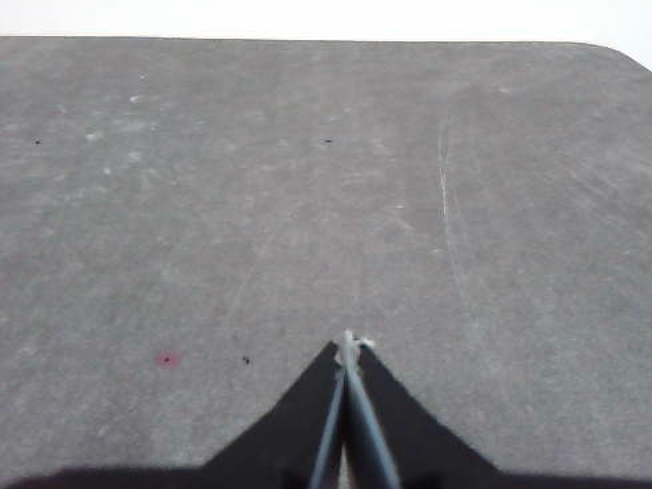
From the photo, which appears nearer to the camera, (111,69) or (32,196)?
(32,196)

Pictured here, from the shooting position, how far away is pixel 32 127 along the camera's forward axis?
50.2cm

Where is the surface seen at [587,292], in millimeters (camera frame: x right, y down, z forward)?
(151, 28, 343)

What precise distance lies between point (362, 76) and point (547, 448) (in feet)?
1.535

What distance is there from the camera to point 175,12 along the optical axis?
2.284ft

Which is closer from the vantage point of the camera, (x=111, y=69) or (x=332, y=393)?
(x=332, y=393)

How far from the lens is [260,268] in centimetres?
35.5

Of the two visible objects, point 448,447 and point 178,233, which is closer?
point 448,447

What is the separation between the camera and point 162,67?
2.090 ft

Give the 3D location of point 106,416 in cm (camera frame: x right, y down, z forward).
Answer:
(-9.5, 7.4, 26.5)

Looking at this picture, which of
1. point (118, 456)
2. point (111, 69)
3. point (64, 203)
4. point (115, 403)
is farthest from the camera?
point (111, 69)

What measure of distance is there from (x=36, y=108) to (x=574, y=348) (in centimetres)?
47.3

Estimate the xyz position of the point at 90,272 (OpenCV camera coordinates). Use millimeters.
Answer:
(-133, 16, 347)

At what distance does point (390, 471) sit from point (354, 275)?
0.886 feet

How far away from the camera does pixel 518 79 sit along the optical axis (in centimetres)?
64.6

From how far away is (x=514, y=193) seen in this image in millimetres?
437

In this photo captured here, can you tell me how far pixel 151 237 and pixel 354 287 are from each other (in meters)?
0.131

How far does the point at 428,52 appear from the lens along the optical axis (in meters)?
0.713

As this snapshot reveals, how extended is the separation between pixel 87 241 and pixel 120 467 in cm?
16.8

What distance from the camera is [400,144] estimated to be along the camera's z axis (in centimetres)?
50.1

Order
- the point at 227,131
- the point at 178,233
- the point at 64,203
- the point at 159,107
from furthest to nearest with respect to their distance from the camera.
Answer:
the point at 159,107, the point at 227,131, the point at 64,203, the point at 178,233

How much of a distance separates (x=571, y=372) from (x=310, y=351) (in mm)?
129

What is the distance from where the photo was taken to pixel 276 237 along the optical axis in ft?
1.249
